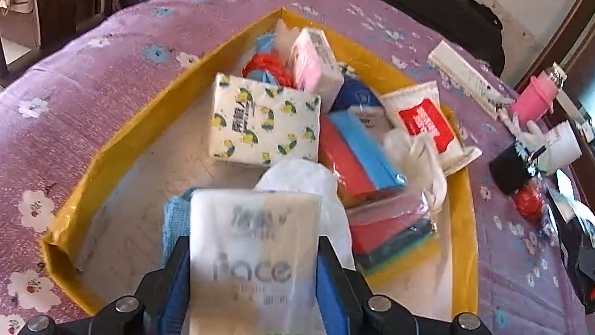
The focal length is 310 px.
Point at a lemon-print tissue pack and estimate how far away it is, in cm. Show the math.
Location: (263, 127)
Opposite edges: (262, 165), (267, 83)
Span in pixels = sqrt((267 - 262)^2 + (165 - 83)^2) = 82 px
True span: about 5.3 cm
Distance = focal length * true span / span in pixels = 310 * 5.3 / 82 = 20.0 cm
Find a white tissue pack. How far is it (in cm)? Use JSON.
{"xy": [252, 268], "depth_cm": 10.6}
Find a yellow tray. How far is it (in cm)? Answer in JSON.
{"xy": [134, 137], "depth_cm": 15.7}
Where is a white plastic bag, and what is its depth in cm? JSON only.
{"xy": [300, 183], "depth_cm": 16.8}
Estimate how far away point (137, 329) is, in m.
0.070
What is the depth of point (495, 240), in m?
0.254
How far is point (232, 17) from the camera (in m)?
0.326
